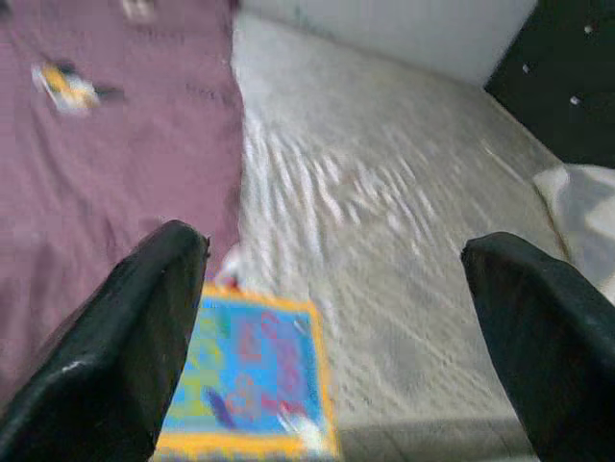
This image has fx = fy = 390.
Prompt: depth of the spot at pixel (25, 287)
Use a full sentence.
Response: The distance from the camera to the spot at pixel (25, 287) comes out to 11.9 inches.

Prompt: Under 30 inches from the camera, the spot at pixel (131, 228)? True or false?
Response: true

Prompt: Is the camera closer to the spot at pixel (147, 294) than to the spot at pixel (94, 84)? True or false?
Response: true

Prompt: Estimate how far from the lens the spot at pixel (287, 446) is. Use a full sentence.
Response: The camera depth at the spot at pixel (287, 446) is 14.0 inches.

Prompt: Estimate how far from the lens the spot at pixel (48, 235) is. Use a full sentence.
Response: The spot at pixel (48, 235) sits 14.2 inches from the camera.

